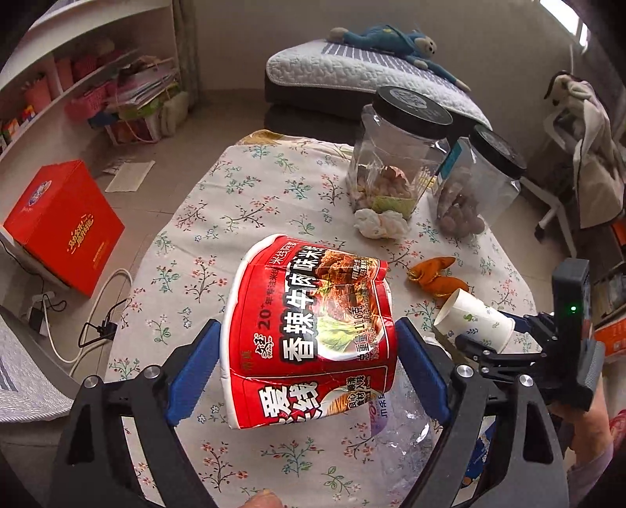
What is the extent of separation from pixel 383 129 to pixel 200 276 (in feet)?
0.855

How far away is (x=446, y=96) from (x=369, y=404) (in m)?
0.602

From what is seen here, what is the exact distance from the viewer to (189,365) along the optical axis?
0.253 feet

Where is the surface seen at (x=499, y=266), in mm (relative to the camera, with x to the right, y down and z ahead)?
(319, 19, 322)

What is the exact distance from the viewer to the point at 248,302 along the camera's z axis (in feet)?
0.379

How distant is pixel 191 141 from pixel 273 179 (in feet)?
2.405

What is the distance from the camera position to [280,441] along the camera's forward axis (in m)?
0.178

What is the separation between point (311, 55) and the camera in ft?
1.397

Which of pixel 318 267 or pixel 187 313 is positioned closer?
pixel 318 267

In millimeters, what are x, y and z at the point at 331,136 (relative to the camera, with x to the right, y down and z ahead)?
(44, -272, 515)

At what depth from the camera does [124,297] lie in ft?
1.572

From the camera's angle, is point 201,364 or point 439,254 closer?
point 201,364

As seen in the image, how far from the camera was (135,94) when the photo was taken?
568 mm

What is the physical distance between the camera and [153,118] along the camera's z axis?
735 millimetres

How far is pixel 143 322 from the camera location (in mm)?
220

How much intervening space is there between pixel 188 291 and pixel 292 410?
207mm

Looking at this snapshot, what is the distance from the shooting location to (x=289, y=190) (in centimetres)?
33.6

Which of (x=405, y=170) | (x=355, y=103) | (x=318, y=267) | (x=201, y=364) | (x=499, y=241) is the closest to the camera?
(x=201, y=364)

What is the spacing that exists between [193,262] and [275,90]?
450mm

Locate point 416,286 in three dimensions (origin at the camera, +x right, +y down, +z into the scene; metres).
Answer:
(0.130, 0.040, 0.282)

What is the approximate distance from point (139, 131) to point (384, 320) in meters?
1.185

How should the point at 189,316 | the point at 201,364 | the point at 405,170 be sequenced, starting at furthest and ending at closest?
the point at 405,170 > the point at 189,316 > the point at 201,364

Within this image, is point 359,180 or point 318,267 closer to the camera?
point 318,267
